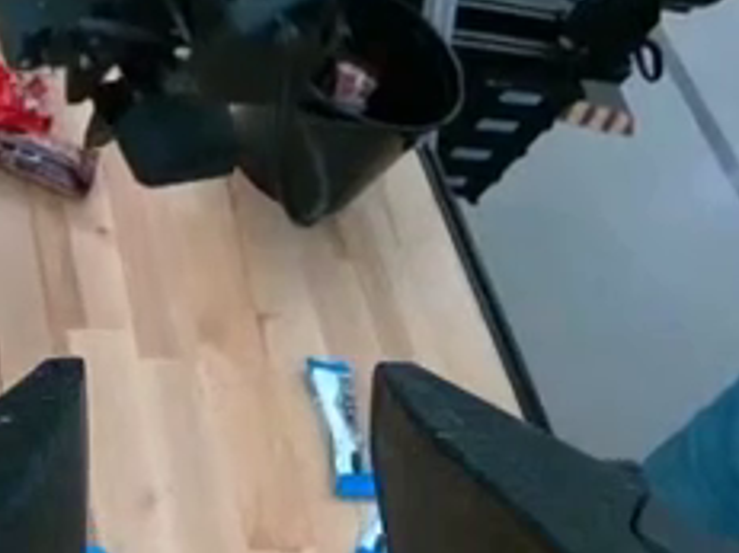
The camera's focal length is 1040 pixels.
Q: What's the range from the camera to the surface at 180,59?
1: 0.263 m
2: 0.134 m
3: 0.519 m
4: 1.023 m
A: 3
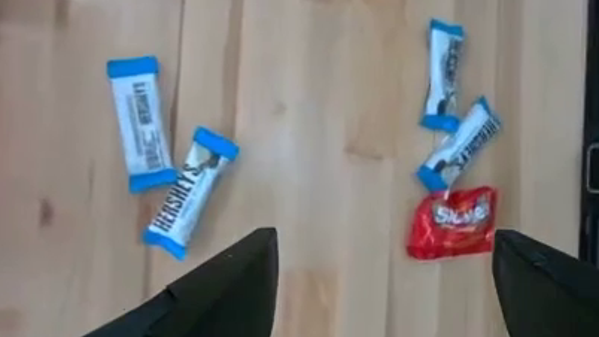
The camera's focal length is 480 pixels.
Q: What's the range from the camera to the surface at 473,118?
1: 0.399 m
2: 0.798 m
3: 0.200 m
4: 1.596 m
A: 1
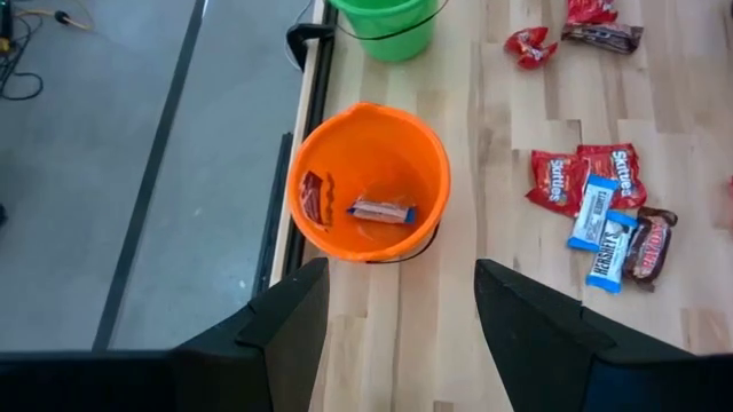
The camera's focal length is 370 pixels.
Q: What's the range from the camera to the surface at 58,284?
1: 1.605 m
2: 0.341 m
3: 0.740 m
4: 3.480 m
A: 1
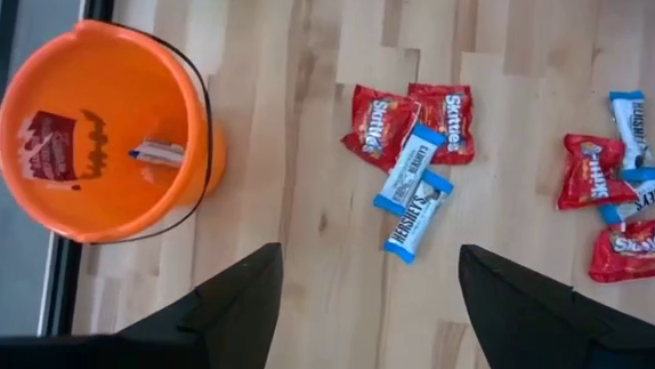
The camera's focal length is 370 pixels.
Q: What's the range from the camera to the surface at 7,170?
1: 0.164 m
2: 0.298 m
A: 2
